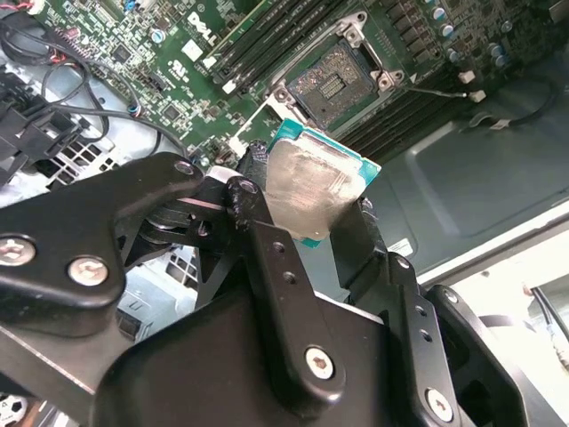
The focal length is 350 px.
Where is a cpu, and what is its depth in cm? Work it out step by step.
Location: (312, 191)
Edges: (266, 162), (346, 207)
Span in pixels = √((346 − 266)² + (207 − 162)²) = 92 px
True span ≈ 3.8 cm
Depth = focal length × true span ÷ span in pixels = 350 × 3.8 ÷ 92 = 14.5 cm
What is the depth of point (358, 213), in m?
0.140
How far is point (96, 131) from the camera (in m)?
0.341
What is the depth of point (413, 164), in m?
0.311
